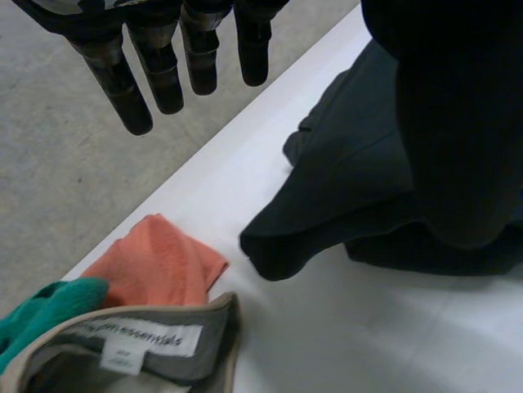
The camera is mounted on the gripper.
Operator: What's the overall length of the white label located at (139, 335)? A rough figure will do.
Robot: I'd say 6 cm.
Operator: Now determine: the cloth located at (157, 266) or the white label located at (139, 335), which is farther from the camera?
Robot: It's the cloth.
